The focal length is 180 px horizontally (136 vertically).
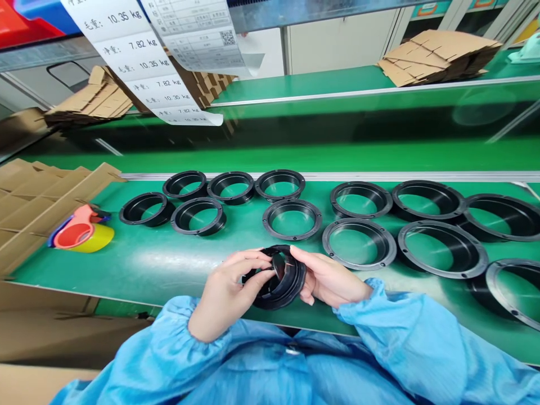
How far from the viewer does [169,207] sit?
19.71 inches

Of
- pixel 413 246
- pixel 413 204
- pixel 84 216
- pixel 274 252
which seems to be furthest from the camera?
pixel 84 216

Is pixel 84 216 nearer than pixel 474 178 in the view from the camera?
No

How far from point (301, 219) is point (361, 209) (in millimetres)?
144

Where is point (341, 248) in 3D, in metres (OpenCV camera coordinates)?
(0.143, 0.121, 0.360)

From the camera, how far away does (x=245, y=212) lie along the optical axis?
0.48m

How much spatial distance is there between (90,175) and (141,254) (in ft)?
1.17

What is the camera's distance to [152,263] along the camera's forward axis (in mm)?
415

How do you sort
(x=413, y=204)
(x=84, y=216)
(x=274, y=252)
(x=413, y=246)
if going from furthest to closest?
(x=84, y=216)
(x=413, y=204)
(x=413, y=246)
(x=274, y=252)

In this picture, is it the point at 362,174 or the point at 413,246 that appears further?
the point at 362,174

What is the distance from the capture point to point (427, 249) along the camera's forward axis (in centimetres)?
34.1

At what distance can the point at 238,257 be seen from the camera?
0.862 feet

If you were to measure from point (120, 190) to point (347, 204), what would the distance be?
712 mm

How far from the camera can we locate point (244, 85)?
1.21 meters

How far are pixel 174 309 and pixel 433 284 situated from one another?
0.41 m

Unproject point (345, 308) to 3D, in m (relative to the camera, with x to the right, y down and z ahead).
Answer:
(0.094, 0.174, 0.222)

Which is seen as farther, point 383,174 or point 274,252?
point 383,174

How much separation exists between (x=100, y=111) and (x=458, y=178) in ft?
5.40

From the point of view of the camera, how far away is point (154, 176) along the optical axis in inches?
24.74

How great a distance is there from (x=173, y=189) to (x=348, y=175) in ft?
1.64

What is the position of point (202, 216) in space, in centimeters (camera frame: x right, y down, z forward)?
(-17.4, 4.7, 46.9)

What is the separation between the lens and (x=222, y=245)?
1.346 ft

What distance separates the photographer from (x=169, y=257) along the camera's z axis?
0.42 meters
